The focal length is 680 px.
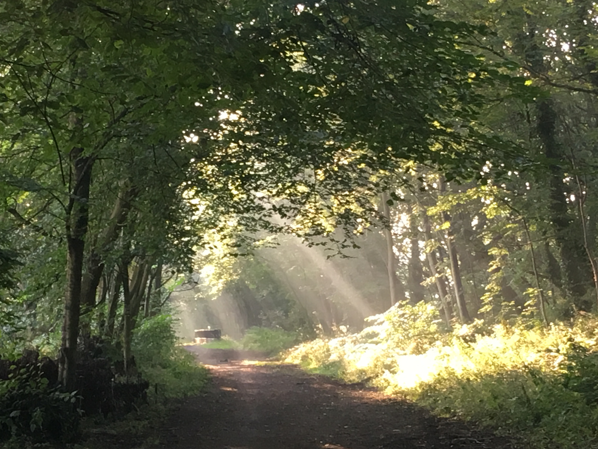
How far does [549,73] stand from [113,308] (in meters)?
11.7

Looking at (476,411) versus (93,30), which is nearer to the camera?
(93,30)

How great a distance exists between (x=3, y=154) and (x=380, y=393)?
11.3 metres

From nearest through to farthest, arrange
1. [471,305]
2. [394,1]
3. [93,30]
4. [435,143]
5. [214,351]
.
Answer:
[93,30], [394,1], [435,143], [471,305], [214,351]

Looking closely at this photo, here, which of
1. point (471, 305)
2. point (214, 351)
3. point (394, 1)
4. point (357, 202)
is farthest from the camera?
point (214, 351)

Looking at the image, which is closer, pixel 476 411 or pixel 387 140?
pixel 387 140

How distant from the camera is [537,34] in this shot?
1530cm

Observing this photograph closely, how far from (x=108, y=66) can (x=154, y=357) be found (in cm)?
1688

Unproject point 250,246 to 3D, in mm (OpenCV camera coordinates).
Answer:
(-1295, 574, 18187)

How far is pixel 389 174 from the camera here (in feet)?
52.0

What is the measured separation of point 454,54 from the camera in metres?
7.69

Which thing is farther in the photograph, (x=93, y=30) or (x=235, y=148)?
(x=235, y=148)

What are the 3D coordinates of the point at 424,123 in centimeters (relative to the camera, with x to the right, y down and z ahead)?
(134, -108, 730)

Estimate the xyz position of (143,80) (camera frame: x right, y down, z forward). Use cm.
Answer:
(-154, -143, 679)

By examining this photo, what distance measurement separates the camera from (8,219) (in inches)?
546

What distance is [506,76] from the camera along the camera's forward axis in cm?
762

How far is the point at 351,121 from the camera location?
7.74 metres

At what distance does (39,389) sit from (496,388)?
7.86 meters

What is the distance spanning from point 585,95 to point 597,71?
8.75 meters

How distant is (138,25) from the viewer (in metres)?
5.47

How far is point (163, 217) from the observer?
13.5 m

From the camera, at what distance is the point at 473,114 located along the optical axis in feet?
27.3

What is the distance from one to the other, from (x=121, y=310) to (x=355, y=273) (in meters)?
28.7
